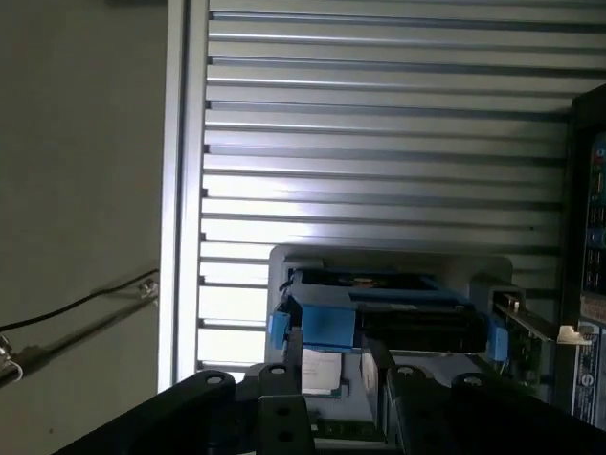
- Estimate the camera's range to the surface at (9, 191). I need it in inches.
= 46.0
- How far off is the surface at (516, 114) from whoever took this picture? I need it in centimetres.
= 33.1
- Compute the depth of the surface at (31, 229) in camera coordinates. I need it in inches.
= 46.1
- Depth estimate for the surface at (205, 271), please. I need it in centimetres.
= 34.4
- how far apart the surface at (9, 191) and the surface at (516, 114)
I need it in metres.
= 1.393
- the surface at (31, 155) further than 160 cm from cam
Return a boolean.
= False
